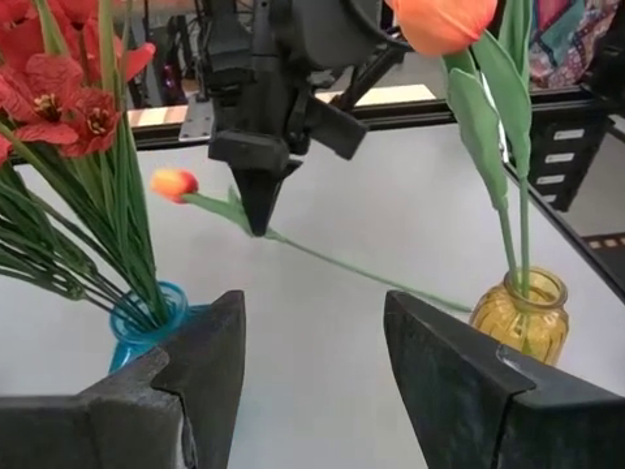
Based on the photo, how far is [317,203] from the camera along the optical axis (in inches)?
20.99

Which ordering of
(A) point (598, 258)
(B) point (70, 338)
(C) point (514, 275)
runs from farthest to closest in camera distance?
(A) point (598, 258) > (B) point (70, 338) > (C) point (514, 275)

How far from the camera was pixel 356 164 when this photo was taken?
0.602m

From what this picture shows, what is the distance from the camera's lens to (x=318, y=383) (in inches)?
13.64

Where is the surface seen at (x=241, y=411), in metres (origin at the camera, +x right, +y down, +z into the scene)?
(-0.056, 0.139, 0.327)

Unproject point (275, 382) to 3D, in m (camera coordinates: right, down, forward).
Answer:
(-0.031, 0.123, 0.347)

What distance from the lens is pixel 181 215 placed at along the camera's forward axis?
519mm

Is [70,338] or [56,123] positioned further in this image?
[70,338]

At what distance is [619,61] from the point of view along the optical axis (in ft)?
2.224

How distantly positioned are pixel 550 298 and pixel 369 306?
16.3 centimetres

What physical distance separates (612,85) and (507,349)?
31.47 inches

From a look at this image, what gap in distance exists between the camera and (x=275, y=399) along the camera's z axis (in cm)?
33.5

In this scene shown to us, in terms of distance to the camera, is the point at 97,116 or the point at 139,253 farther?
the point at 139,253

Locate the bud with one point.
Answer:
(175,185)

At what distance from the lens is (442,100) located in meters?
0.738

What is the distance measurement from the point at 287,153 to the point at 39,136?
20.0 centimetres

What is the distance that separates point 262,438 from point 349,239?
23.9cm

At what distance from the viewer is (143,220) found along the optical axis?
19.7 centimetres
